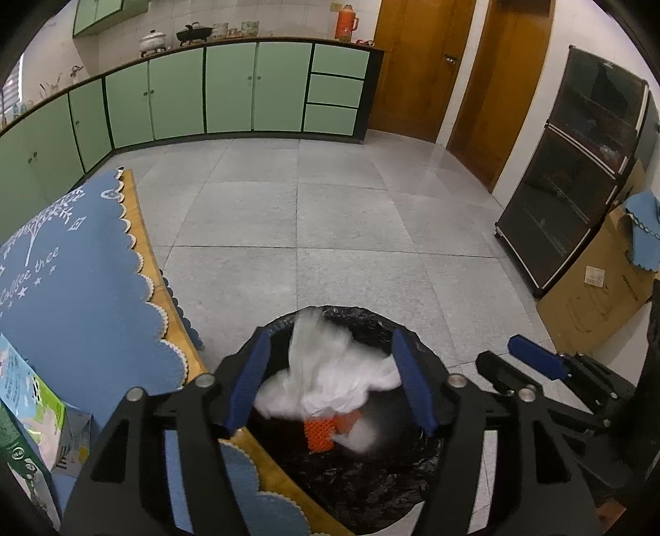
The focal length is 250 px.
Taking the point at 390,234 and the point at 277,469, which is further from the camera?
the point at 390,234

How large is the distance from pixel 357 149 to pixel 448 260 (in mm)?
1138

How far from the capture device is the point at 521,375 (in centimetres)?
10.9

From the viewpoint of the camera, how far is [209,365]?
585mm

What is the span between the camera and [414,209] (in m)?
1.240

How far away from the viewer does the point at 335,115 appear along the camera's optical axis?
1562 millimetres

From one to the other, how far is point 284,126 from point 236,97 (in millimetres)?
426

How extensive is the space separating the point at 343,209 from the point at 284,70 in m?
1.105

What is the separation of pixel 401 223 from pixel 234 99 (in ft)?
4.580

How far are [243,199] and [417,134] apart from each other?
2.003 meters

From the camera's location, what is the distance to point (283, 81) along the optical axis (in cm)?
132.1

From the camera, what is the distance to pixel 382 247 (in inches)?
39.26

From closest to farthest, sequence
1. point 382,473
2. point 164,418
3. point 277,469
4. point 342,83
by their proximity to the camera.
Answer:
1. point 164,418
2. point 277,469
3. point 382,473
4. point 342,83

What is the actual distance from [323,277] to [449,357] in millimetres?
494

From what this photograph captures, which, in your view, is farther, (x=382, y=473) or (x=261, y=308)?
(x=261, y=308)

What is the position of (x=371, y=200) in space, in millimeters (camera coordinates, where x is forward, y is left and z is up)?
(1231, -201, 352)

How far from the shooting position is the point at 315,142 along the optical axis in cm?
168.7

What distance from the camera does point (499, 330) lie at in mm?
798

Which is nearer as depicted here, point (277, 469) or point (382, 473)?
point (277, 469)

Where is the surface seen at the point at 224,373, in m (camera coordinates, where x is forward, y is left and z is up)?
(0.085, 0.041, -0.039)

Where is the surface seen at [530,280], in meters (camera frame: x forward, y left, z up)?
(1.036, -1.047, -0.052)

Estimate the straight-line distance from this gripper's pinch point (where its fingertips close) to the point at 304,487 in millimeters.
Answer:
307

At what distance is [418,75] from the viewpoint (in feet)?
5.652

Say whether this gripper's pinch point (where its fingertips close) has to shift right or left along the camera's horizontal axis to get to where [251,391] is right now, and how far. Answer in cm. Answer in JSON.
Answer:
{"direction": "left", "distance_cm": 3.3}

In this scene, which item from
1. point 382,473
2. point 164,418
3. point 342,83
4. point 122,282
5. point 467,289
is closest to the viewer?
point 164,418

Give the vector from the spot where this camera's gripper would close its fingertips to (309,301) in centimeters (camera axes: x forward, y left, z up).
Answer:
(64.8, 6.7, -6.1)

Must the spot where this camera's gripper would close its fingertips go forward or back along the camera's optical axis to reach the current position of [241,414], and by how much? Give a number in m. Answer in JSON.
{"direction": "back", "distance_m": 0.052}
